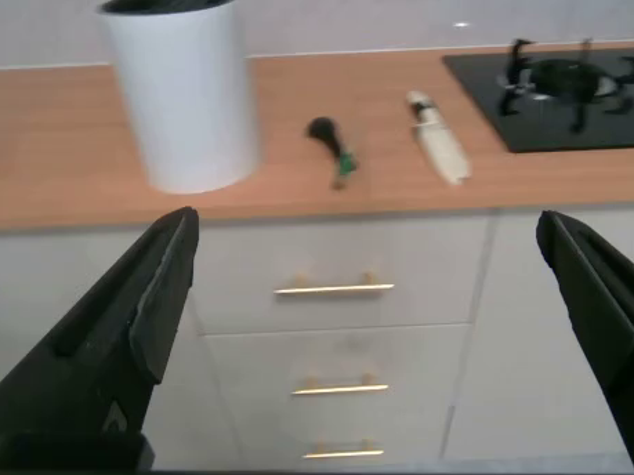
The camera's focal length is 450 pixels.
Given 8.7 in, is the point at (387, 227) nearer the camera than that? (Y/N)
N.
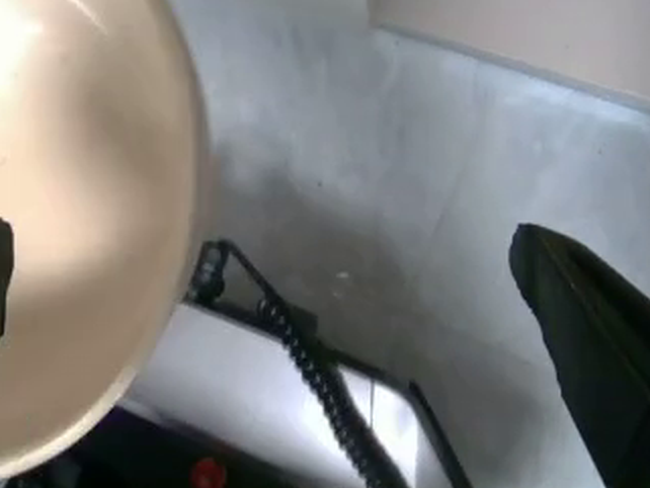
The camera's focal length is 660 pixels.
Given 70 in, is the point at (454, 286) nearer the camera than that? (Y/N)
Y.
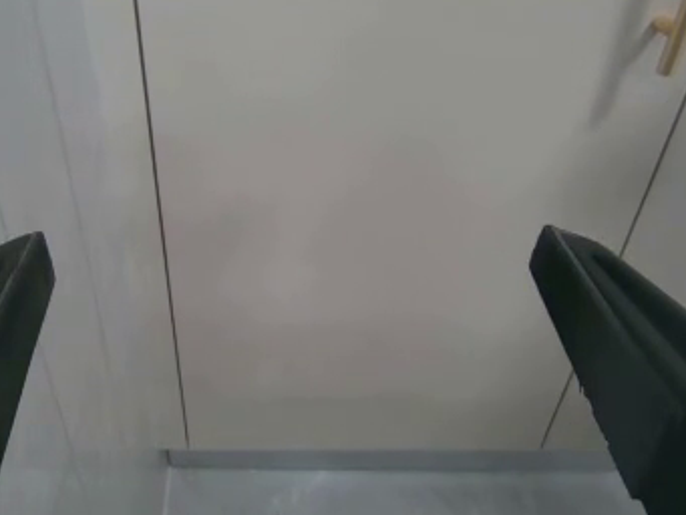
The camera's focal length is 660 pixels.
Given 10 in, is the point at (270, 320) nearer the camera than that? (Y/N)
N.
